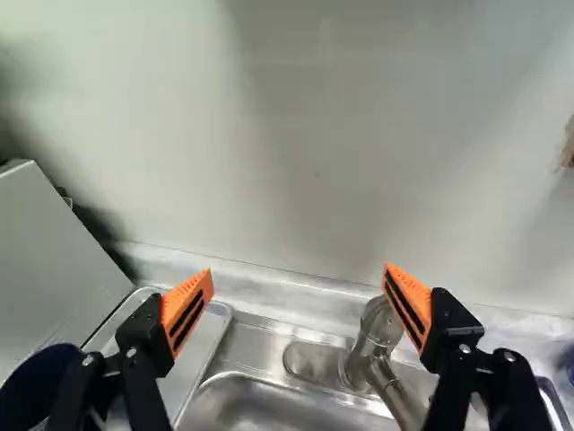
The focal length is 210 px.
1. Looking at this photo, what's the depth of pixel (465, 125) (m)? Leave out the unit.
0.201
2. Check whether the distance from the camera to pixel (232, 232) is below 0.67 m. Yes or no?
Yes.
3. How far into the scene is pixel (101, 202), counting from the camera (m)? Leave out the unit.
0.411
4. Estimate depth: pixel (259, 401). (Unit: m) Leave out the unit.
0.346
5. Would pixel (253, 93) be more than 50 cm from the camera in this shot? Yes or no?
No.
